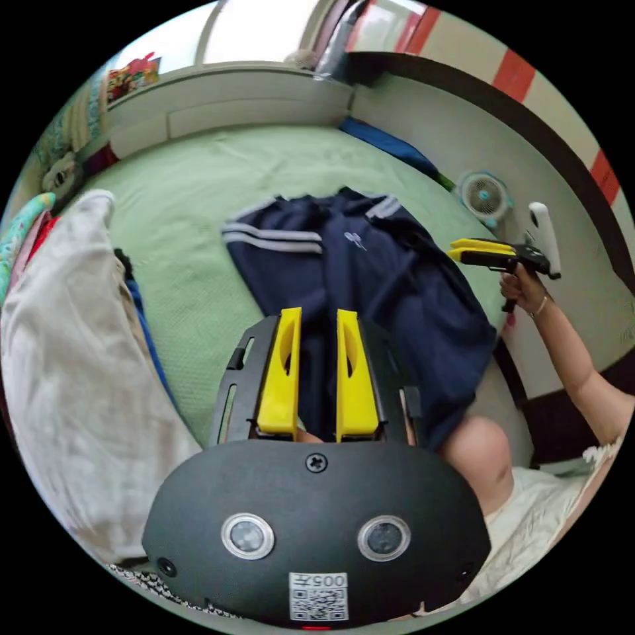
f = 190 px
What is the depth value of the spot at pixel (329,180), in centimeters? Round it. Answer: About 42 centimetres.
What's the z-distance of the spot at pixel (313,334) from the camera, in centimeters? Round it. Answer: Maybe 23 centimetres.
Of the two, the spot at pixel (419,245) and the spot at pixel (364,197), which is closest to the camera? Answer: The spot at pixel (419,245) sits closer.
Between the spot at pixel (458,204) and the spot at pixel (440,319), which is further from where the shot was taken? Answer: Farther: the spot at pixel (458,204)
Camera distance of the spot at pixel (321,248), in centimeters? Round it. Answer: It's about 29 centimetres away.
